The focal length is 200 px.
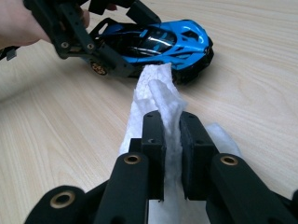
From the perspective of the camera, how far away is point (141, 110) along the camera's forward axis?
5.03 inches

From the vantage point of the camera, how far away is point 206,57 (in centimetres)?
18.1

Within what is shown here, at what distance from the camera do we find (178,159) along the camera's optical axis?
9.0cm

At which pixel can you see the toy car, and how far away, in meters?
(161, 44), 0.196 meters

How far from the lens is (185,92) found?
0.206 m

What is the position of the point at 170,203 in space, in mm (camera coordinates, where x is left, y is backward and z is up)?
(-9, -84, -38)

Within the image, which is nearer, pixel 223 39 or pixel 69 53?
pixel 69 53

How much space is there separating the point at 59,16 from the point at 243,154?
0.632 feet

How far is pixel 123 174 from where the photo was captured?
62 millimetres

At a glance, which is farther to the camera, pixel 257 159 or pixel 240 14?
pixel 240 14

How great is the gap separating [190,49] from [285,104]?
9.0 centimetres

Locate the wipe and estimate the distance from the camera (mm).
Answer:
(159,100), 113 mm

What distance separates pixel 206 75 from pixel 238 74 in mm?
31

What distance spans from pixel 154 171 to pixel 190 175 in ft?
0.045

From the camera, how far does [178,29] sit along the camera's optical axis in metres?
0.199

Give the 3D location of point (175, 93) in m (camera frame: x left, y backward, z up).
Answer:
(-0.018, -0.139, 0.013)

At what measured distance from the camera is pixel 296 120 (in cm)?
15.1

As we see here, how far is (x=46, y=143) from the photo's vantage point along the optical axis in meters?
0.229
